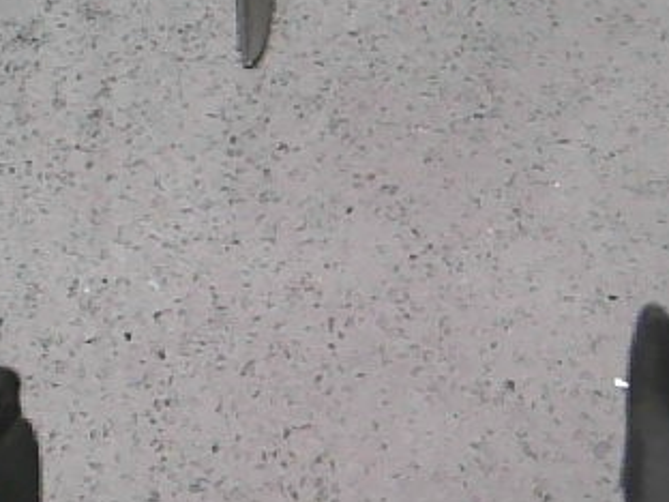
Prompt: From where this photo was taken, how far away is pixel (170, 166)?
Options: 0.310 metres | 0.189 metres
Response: 0.310 metres

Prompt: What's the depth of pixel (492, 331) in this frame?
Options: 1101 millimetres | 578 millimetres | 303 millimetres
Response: 303 millimetres

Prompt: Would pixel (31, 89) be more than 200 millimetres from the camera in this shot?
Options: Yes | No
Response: Yes

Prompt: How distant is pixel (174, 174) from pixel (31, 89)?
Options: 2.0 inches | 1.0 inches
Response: 2.0 inches

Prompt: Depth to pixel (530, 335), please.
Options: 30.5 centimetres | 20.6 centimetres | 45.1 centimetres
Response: 30.5 centimetres

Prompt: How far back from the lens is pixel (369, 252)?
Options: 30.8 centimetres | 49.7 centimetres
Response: 30.8 centimetres

